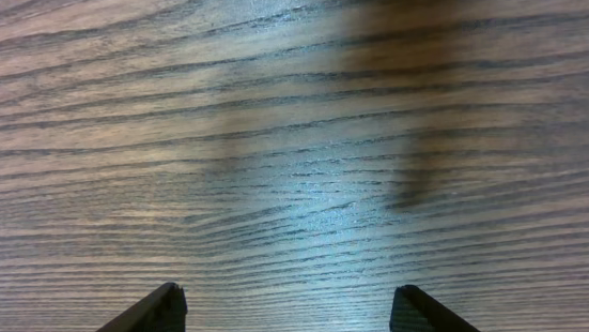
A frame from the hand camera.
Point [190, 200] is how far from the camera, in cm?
Close to 12.1 centimetres.
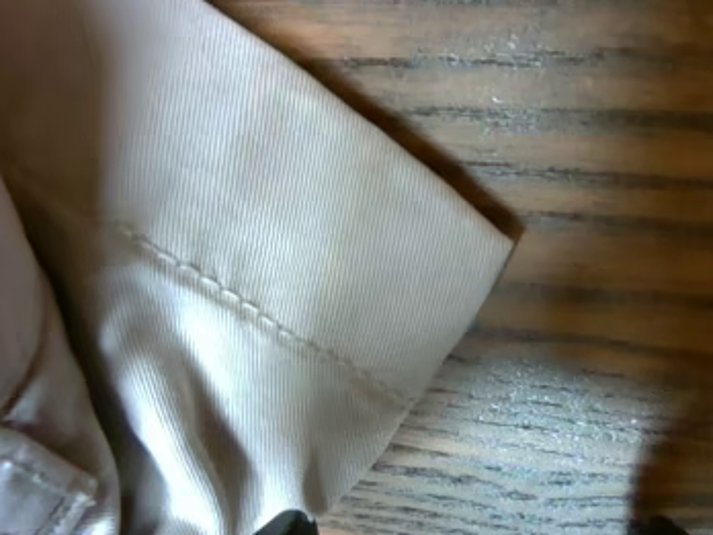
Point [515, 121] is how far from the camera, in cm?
Close to 7.8 centimetres.
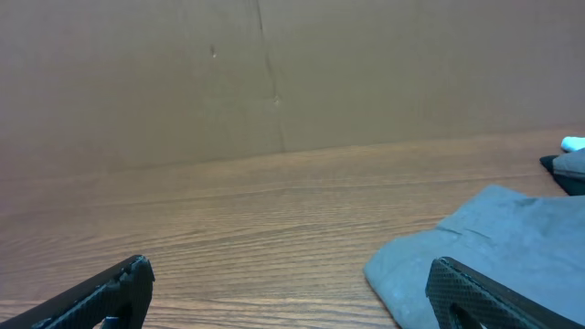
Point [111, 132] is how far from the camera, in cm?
Close to 66.5 centimetres.
